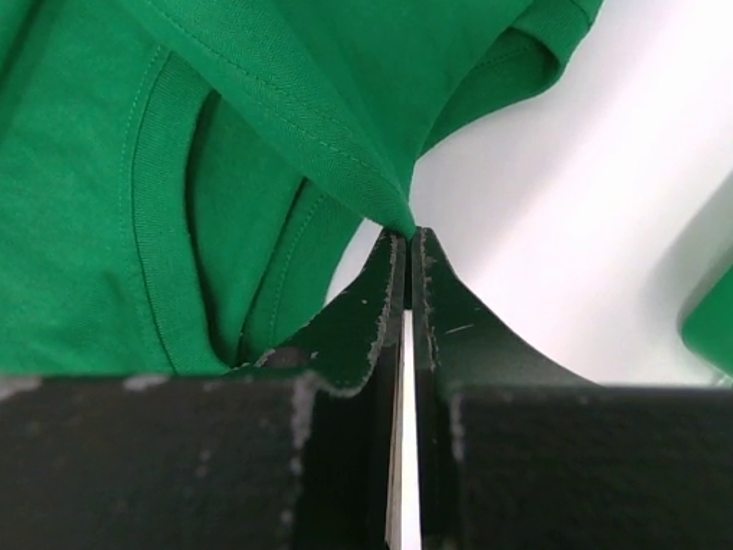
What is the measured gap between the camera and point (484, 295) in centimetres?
21.0

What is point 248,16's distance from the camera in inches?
6.18

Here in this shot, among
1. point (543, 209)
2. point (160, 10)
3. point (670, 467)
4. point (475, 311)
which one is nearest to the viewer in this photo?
point (670, 467)

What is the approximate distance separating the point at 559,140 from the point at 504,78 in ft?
0.102

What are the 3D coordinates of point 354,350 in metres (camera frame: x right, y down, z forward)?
(-0.001, 0.010, 0.075)

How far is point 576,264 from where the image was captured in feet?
0.690

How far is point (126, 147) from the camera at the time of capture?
17.0 centimetres

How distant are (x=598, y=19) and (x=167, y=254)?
172mm

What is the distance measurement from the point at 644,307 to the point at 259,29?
0.582ft

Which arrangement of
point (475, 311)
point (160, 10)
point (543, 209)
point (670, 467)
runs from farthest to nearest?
1. point (543, 209)
2. point (160, 10)
3. point (475, 311)
4. point (670, 467)

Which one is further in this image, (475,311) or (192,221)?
(192,221)

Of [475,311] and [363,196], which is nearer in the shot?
[475,311]

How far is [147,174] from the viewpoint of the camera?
0.563 feet

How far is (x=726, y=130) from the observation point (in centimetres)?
20.7

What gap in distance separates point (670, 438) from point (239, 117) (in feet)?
0.520

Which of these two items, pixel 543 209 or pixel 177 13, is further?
pixel 543 209

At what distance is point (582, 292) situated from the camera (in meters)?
0.213

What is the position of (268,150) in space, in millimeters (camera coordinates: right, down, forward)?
(-30, -39, 173)

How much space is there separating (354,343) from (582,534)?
48mm

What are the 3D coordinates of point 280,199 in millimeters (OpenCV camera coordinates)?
(-27, -24, 176)

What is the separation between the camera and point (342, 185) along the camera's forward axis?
0.159 meters

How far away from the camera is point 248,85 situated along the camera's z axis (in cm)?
15.7

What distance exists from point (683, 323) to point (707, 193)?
0.054m
